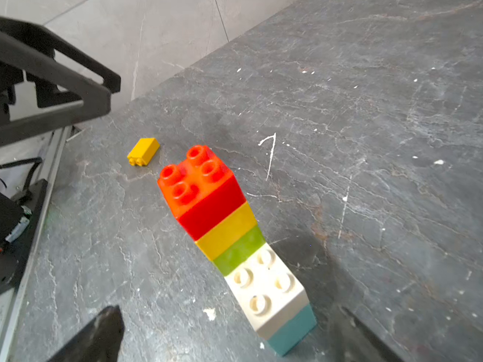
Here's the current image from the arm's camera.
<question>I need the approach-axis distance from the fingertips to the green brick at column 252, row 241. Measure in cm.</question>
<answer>That'd be 4.7 centimeters.</answer>
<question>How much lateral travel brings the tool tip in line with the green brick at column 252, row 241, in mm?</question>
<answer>That's 13 millimeters right.</answer>
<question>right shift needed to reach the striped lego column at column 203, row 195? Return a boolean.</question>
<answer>False</answer>
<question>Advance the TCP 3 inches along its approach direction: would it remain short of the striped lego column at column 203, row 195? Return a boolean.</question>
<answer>False</answer>
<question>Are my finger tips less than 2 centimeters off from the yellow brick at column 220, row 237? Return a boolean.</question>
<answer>False</answer>
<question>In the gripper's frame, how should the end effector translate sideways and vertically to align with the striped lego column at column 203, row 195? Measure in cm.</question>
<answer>Move 1.2 centimeters left and 3.1 centimeters up.</answer>
